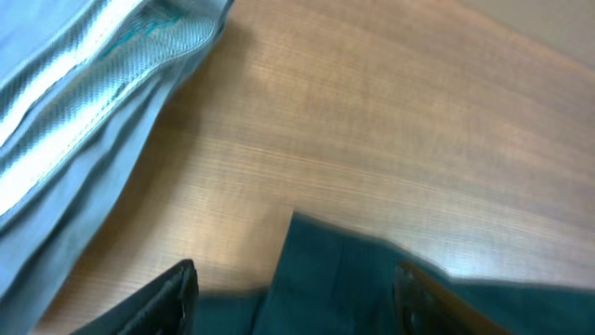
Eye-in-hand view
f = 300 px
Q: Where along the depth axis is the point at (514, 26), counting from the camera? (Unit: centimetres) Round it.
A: 36
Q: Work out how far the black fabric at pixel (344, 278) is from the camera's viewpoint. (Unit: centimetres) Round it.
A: 21
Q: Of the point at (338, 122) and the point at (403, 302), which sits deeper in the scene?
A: point at (338, 122)
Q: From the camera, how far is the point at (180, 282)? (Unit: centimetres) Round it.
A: 8
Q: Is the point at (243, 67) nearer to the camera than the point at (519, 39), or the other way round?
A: point at (243, 67)
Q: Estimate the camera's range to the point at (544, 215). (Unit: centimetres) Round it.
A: 29
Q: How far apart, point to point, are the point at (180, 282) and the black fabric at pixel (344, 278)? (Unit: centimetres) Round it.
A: 15
